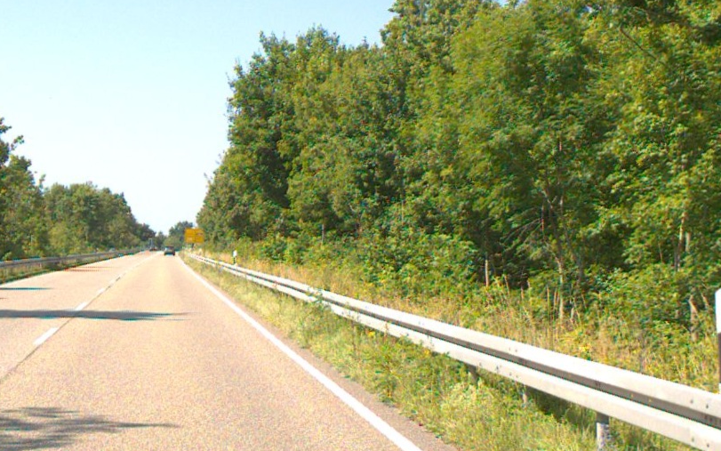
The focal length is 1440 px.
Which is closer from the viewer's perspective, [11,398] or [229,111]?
[11,398]

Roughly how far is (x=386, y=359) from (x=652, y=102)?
6869mm

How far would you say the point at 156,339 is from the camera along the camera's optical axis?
76.5ft

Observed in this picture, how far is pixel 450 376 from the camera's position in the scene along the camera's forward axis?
1309 cm

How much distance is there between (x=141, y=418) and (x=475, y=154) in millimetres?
19333

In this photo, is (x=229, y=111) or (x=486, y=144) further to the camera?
(x=229, y=111)

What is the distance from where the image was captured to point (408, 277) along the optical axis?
87.0 ft

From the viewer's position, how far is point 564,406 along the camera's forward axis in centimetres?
1143

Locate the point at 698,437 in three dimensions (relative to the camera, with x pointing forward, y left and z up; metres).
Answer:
(7.95, -1.79, -1.08)

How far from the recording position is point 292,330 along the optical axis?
24598mm

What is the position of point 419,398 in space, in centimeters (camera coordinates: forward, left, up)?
(1290, -51, -146)

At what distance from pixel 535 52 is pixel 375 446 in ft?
65.4

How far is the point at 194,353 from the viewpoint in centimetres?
2032

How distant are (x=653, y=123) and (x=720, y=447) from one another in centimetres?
1287

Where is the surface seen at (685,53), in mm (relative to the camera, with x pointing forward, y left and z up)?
(20148, -4367, 2217)

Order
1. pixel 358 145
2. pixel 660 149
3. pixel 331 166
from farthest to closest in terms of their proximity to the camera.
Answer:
pixel 331 166 → pixel 358 145 → pixel 660 149

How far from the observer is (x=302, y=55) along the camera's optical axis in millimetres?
75173

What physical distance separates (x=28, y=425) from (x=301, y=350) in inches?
370

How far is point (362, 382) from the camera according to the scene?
1638cm

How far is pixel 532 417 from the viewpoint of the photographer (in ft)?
35.8

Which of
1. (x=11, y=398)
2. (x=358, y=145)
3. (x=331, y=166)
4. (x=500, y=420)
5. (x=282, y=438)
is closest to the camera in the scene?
(x=500, y=420)

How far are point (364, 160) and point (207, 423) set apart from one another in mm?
33533

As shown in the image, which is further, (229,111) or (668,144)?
(229,111)
